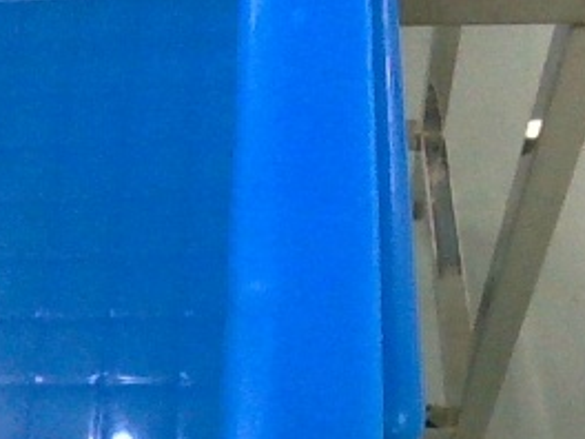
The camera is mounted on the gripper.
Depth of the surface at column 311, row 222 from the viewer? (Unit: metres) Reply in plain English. Depth: 0.092 m.
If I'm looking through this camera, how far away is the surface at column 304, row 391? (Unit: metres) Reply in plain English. Close to 0.084 m.
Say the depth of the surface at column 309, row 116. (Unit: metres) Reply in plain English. Depth: 0.100 m.
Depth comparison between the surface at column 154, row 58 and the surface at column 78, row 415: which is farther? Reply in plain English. Looks like the surface at column 154, row 58.
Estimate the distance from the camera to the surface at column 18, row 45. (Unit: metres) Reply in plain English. About 0.308 m from the camera.
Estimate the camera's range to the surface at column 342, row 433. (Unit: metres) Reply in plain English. I'd estimate 0.083 m.
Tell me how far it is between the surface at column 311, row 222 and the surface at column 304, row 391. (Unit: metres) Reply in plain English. Approximately 0.018 m.
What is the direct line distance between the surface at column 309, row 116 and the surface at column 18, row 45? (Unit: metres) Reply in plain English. Roughly 0.235 m in a straight line.
